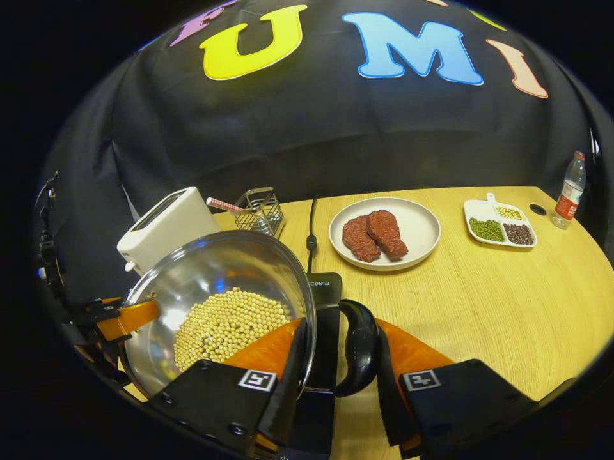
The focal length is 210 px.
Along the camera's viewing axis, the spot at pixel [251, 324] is 195 millimetres out.
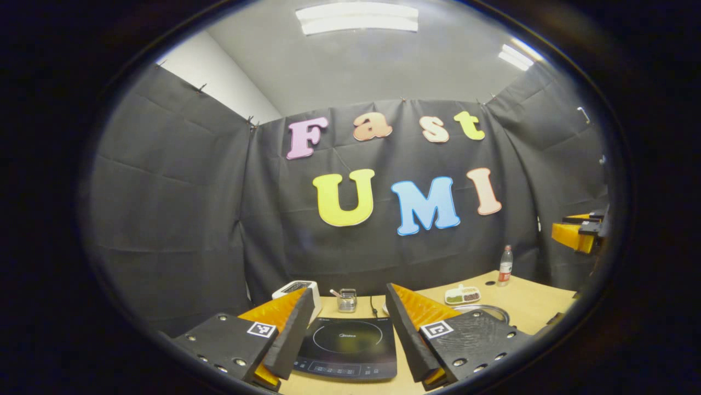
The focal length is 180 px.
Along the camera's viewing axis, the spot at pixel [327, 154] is 1067 millimetres out.
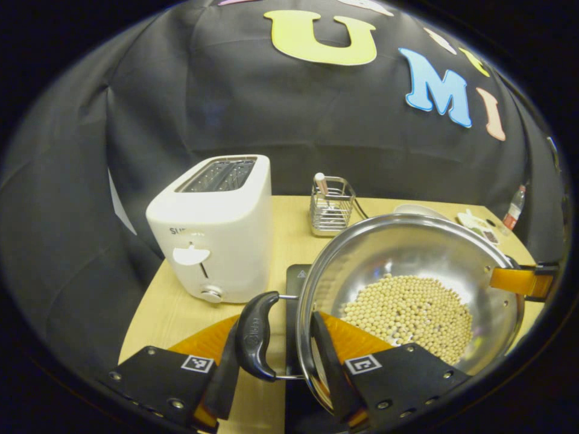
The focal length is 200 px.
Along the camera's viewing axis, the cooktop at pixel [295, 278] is 250 millimetres out.
